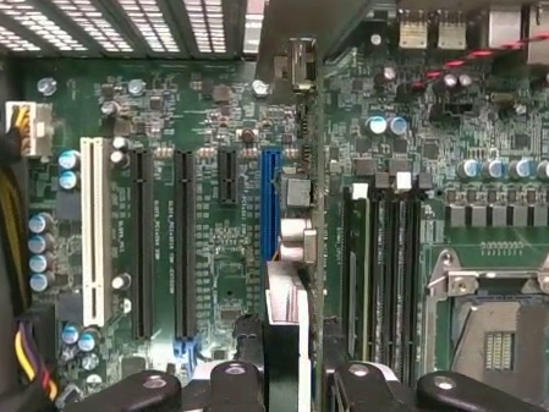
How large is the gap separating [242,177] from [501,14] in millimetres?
134

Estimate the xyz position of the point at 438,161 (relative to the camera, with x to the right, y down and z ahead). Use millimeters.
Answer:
(80, -22, 237)

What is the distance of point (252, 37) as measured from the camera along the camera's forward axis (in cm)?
19.2

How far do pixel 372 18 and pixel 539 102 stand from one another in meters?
0.100

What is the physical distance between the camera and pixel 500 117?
23.7 cm

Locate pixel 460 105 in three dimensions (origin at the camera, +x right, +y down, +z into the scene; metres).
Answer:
(0.086, -0.047, 0.224)

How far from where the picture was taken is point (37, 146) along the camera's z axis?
20.3cm

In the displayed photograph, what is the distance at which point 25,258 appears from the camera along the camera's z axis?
0.219 meters

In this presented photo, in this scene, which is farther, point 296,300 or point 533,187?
point 533,187

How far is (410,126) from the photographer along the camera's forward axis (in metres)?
0.235

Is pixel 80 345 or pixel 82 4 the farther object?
pixel 80 345

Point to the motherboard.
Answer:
[213,114]

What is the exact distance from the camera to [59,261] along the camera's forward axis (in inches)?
8.86

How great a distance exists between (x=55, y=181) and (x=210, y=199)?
0.074 meters

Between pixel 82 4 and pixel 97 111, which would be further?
pixel 97 111

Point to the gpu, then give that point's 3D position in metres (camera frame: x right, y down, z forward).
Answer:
(287, 347), at (0.003, 0.037, 0.126)

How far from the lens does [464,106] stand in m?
0.222

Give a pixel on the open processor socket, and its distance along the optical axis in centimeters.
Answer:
(499, 340), 24.5 centimeters

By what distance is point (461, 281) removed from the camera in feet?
0.775

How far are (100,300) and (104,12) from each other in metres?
0.125
